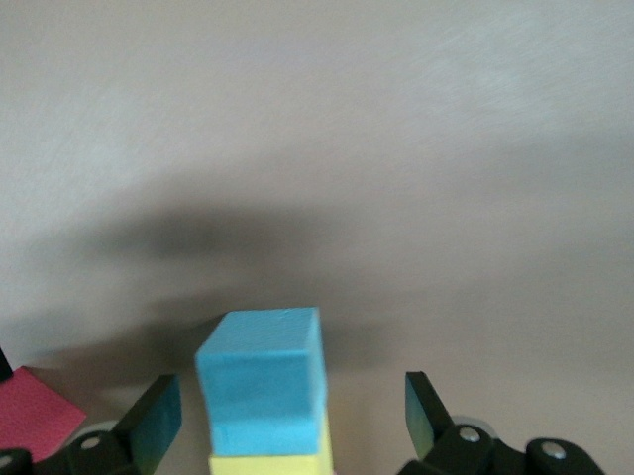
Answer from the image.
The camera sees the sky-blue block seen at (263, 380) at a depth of 18 centimetres.
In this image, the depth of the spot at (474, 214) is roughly 22 centimetres.
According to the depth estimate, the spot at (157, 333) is 25 centimetres from the camera.
